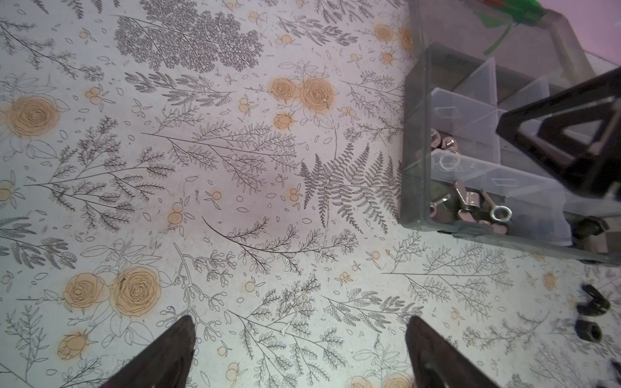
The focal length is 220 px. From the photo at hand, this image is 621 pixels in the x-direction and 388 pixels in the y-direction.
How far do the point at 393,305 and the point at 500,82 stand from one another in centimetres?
29.2

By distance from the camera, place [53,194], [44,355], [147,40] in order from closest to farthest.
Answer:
[44,355], [53,194], [147,40]

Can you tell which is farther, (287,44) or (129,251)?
(287,44)

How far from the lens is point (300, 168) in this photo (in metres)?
0.242

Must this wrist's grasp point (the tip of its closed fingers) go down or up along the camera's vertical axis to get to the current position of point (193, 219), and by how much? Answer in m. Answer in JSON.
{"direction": "up", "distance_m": 0.036}

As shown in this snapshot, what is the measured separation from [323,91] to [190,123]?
0.156 metres

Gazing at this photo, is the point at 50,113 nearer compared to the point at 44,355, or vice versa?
the point at 44,355

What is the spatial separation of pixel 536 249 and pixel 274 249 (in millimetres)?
284

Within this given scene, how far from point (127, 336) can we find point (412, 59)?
1.438 feet

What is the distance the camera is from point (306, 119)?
0.255m

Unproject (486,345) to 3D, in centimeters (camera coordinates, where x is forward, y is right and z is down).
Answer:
(24.1, 20.6, 14.6)

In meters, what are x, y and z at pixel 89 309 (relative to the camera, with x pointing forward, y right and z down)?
(0.184, -0.180, 0.084)

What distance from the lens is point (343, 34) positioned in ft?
0.953

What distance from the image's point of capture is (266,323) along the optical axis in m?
0.206

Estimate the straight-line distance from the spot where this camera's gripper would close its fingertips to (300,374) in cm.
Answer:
14.6

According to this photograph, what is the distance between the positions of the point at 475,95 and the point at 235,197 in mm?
299

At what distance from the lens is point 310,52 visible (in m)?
0.275

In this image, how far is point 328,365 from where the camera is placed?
0.208 metres

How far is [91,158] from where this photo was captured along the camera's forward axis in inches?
8.14

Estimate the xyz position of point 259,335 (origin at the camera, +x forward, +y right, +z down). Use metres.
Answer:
(0.203, -0.040, 0.115)

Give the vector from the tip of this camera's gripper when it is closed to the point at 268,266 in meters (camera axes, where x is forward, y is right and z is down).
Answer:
(0.122, -0.032, 0.007)

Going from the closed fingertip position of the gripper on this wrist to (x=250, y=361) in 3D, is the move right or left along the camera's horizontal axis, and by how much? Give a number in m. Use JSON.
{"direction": "left", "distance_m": 0.046}

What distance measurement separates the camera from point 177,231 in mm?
208

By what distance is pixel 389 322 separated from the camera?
22.6 cm

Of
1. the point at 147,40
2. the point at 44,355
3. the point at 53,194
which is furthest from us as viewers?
the point at 147,40

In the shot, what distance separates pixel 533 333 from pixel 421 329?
293 millimetres
